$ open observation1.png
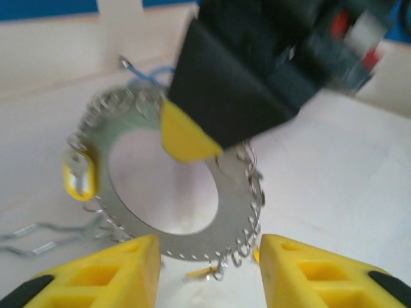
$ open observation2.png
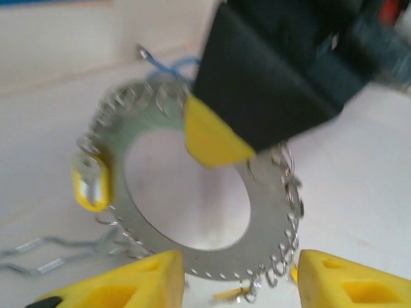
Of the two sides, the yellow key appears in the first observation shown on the left.
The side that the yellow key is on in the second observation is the left.
